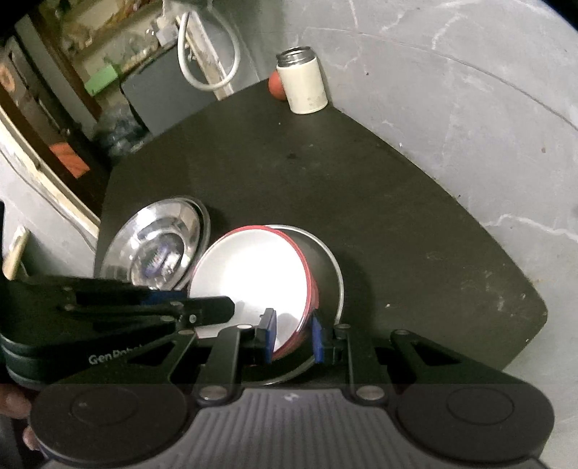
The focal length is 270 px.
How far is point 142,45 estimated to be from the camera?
1.26 metres

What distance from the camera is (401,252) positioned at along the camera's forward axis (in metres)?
0.23

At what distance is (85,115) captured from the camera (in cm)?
135.0

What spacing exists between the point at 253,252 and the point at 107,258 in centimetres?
26.1

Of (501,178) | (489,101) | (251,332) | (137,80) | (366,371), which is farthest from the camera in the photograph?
(137,80)

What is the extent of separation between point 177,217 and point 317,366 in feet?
0.80

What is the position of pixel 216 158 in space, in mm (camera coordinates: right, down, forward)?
(-126, -146, 406)

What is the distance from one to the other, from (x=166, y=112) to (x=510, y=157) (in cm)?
128.2

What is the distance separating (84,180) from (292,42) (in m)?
1.62

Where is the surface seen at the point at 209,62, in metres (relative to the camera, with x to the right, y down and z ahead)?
(-0.271, -0.593, 0.673)

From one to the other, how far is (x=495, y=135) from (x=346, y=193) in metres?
0.17

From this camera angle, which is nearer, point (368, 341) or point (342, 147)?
point (368, 341)

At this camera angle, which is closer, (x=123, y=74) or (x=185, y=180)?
(x=185, y=180)

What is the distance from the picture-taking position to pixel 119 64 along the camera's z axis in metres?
1.25

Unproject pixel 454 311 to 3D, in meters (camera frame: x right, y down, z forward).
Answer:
(0.132, 0.052, 0.189)

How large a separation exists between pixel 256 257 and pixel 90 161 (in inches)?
66.34

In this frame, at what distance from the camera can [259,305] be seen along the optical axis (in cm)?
16.3

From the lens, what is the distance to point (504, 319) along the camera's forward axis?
0.555ft

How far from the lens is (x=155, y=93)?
3.029ft

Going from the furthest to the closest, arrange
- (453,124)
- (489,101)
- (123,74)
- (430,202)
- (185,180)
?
(123,74)
(185,180)
(430,202)
(453,124)
(489,101)

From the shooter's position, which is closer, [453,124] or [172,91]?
[453,124]

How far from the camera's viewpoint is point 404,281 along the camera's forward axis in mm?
217

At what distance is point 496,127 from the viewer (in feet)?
0.49
